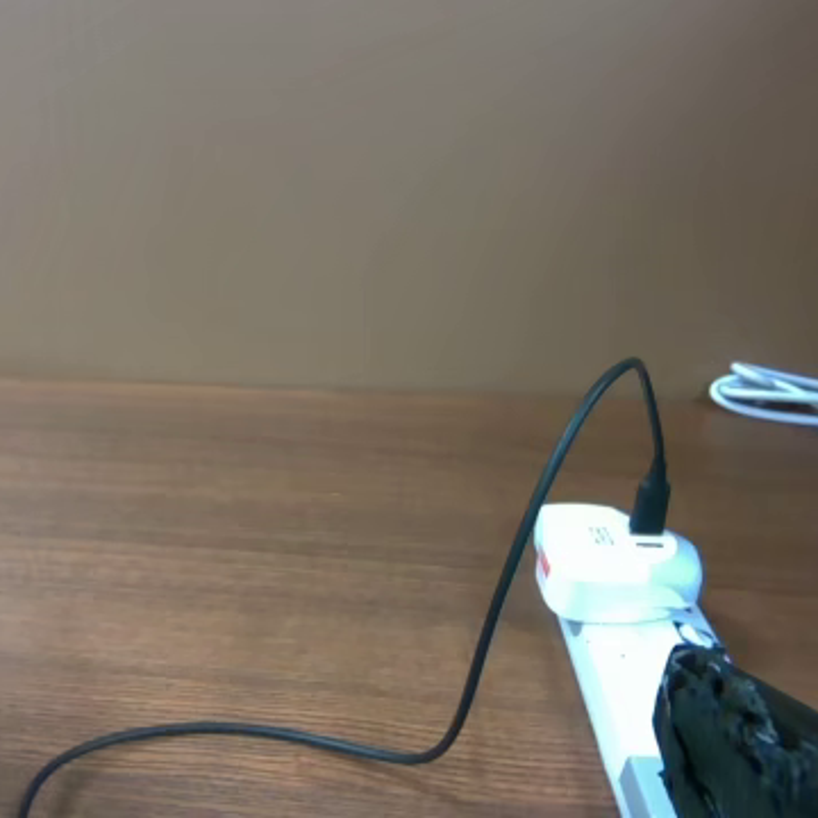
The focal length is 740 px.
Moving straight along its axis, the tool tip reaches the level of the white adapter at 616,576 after 198 millimetres.
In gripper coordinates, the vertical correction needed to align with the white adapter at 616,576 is 135 millimetres down.
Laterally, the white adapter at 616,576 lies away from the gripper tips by 139 millimetres right.
